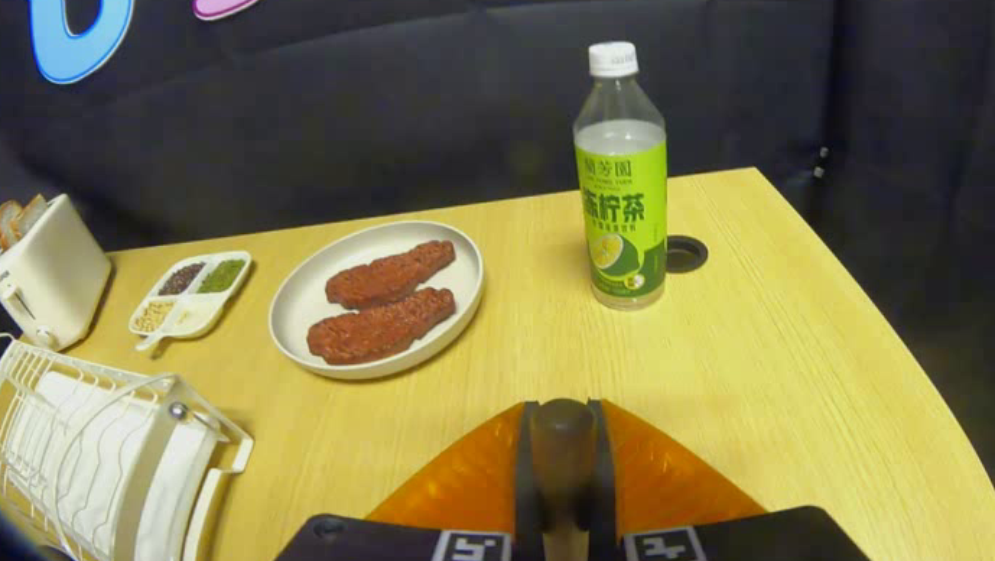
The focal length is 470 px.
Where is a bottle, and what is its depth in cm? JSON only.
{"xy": [617, 123], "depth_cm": 28.7}
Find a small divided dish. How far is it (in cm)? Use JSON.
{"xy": [200, 279], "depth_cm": 42.3}
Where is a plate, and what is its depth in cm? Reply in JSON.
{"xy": [302, 308], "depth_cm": 38.1}
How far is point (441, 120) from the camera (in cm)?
57.4
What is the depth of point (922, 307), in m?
0.582
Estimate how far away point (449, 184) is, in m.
0.621
